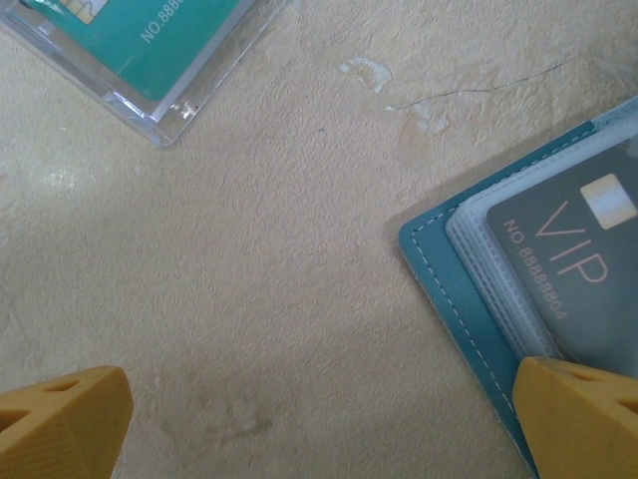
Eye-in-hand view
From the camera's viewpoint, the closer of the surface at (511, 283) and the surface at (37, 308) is the surface at (511, 283).
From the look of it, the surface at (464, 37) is 4.4 inches from the camera.
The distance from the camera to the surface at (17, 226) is 4.8 inches.
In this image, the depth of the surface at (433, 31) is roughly 4.5 inches.
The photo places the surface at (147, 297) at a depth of 4.4 inches.
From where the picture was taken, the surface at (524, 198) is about 3.7 inches away.
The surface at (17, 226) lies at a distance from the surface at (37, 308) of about 1.1 inches.
